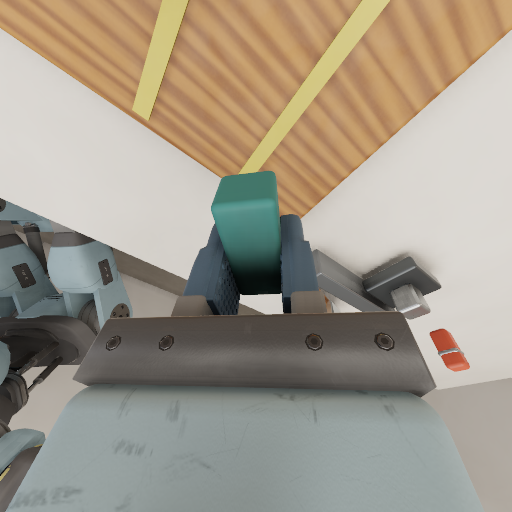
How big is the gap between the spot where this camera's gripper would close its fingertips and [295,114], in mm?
158

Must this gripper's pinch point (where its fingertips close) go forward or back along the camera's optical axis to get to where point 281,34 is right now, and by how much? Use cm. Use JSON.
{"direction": "forward", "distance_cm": 4.6}

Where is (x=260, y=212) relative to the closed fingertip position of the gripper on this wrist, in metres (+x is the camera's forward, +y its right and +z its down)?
(-0.048, -0.001, -0.009)

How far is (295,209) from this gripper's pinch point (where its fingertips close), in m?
0.178

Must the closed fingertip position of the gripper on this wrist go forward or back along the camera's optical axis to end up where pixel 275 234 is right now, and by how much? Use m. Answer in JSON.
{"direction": "back", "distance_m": 0.040}

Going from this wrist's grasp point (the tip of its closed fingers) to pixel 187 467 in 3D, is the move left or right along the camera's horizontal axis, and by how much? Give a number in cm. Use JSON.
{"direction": "left", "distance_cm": 1.7}

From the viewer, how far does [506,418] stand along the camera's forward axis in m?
1.358

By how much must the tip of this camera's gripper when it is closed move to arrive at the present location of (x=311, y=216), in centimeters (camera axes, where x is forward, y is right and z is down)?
(19.5, 8.0, -5.1)

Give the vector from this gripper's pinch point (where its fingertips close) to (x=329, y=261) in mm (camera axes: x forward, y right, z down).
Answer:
(238, 121, 17)

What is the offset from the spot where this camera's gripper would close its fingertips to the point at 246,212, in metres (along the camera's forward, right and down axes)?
(-0.048, -0.006, -0.009)

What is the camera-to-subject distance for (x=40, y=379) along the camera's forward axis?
626mm

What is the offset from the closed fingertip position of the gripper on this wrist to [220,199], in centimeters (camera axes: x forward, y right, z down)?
(-4.5, -1.6, -1.4)

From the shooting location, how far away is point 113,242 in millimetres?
386

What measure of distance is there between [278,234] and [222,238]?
0.024 meters

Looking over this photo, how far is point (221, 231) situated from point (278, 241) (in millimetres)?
25

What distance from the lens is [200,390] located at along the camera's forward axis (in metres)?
0.057

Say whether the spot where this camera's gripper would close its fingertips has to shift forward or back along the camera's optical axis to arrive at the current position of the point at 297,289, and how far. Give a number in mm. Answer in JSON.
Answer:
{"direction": "back", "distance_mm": 51}

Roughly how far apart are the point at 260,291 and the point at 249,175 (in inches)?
2.34

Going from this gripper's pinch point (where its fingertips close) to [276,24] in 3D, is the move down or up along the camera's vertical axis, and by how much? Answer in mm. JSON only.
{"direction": "up", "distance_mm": 175}

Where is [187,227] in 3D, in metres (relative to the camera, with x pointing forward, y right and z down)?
(0.353, -0.110, -0.046)
